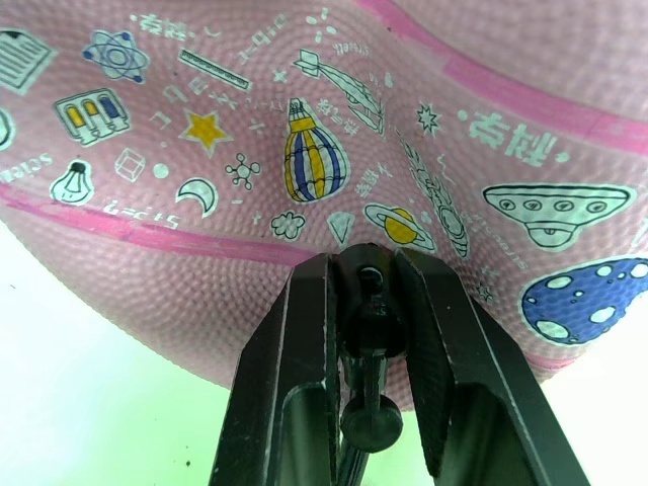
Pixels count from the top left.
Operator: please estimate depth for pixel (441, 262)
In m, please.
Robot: 0.085m.
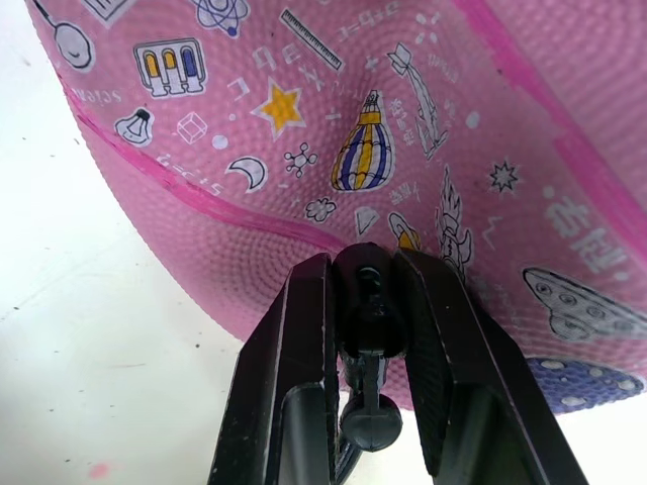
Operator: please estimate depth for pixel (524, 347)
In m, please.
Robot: 0.075m.
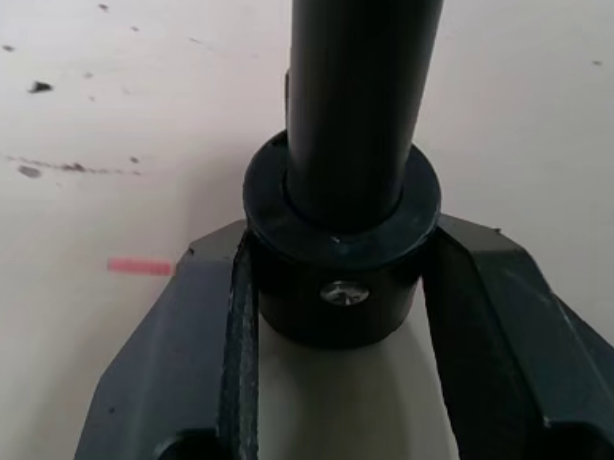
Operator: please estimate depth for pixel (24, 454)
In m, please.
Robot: 0.088m.
